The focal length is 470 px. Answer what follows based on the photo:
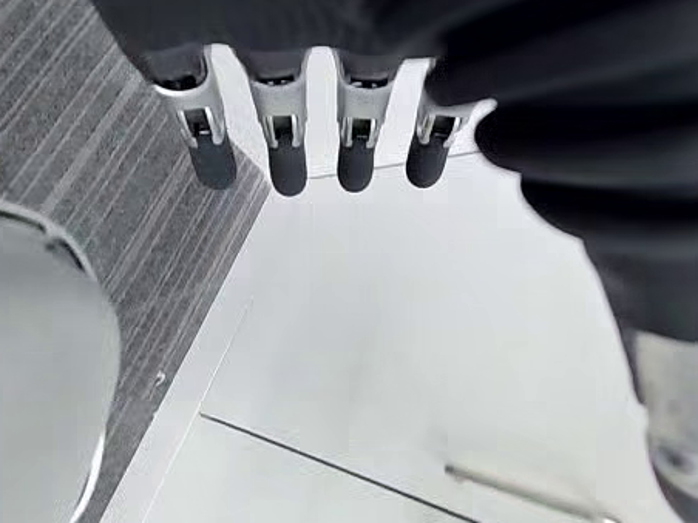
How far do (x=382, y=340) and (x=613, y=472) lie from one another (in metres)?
0.26

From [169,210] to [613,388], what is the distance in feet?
2.00

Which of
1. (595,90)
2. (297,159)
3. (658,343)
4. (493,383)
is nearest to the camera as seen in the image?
(595,90)

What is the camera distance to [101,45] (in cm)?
62.5

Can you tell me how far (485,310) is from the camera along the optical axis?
0.48 meters

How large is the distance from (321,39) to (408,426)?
45.1 cm

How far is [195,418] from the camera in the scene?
66.8cm

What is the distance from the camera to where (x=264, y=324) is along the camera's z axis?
2.239ft

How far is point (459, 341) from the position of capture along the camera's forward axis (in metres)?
0.48

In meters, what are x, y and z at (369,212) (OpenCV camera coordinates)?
(0.031, -0.073, 0.667)

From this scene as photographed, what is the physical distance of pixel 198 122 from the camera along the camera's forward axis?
0.14 meters

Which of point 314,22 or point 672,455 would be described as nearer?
point 314,22

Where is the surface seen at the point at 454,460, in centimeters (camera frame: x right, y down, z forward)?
(9.6, 17.8, 42.6)

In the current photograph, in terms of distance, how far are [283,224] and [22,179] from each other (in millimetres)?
357

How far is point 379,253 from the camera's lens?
2.015 feet

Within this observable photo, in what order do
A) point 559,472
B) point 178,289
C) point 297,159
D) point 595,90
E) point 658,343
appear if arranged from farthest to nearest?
point 178,289
point 559,472
point 297,159
point 658,343
point 595,90

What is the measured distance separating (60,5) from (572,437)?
74.7 centimetres

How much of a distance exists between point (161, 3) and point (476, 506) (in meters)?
0.43

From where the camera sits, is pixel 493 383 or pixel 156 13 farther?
pixel 493 383

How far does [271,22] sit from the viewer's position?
0.219ft

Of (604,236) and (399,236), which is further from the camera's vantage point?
(399,236)

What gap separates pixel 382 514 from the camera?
1.464 feet

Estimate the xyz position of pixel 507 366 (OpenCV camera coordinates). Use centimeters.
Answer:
(14.8, 9.7, 43.6)
